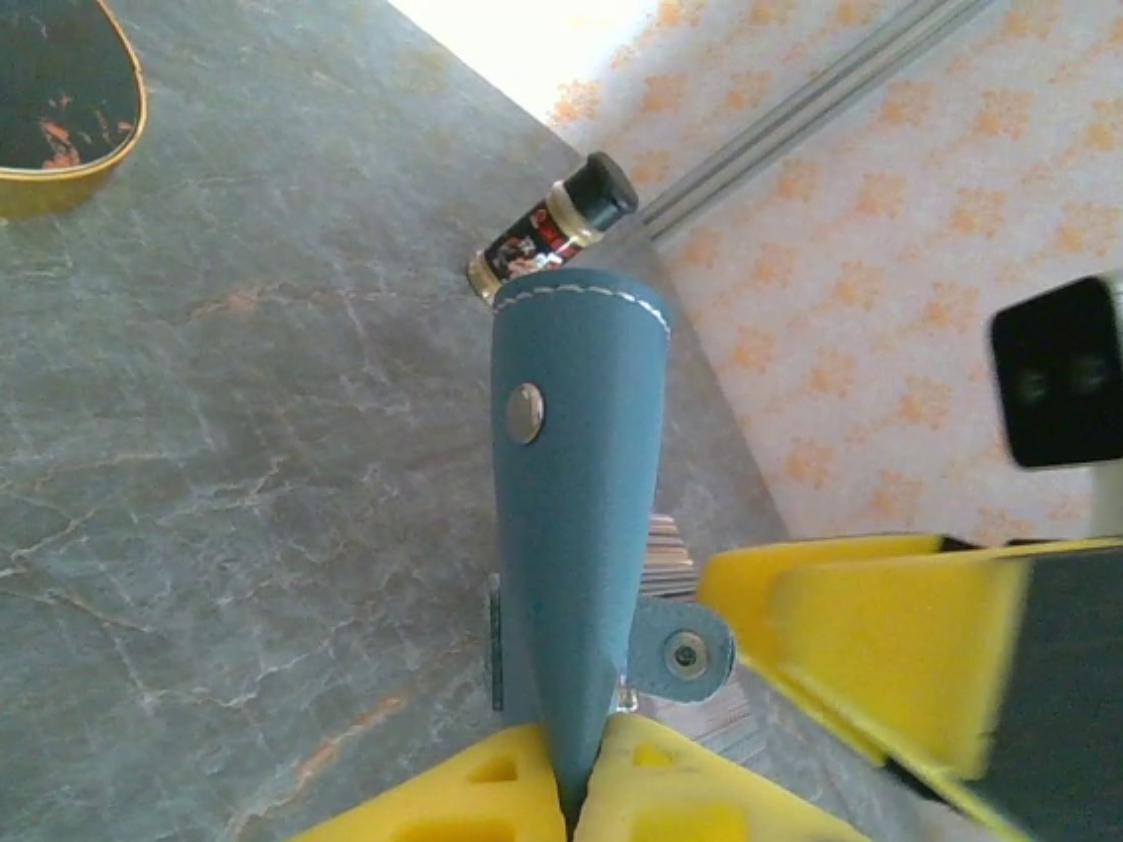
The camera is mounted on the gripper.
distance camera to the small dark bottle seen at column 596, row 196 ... 16.9 in
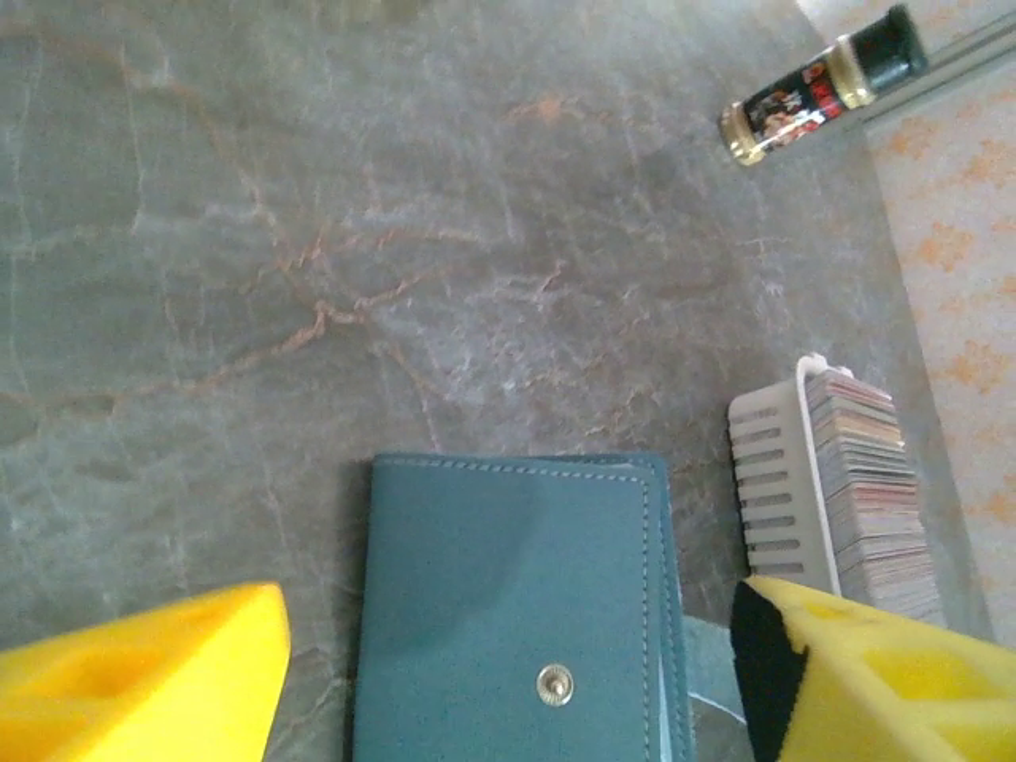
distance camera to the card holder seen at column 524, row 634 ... 5.6 in
